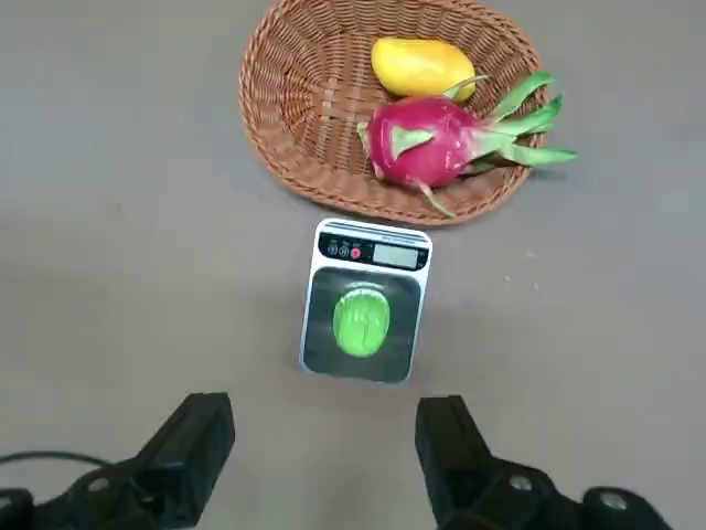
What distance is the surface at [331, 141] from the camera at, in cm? 53.3 cm
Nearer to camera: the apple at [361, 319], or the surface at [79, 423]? The apple at [361, 319]
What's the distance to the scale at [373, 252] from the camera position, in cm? 53.9 cm
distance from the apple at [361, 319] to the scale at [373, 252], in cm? 10.5 cm
